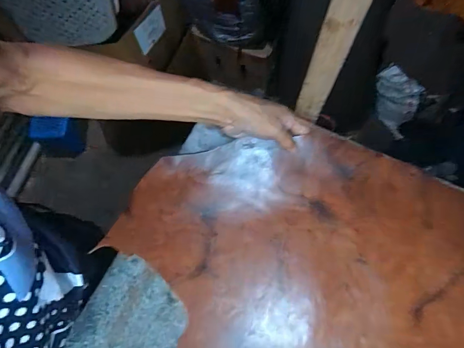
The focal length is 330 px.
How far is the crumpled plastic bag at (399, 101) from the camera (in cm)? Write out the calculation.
Endpoints: (396, 65), (396, 139)
True size ≈ 30.0 cm
Apparent size = 139 - 65 = 74 px
Depth = focal length × true size / apparent size = 330 × 30.0 / 74 = 133.8 cm
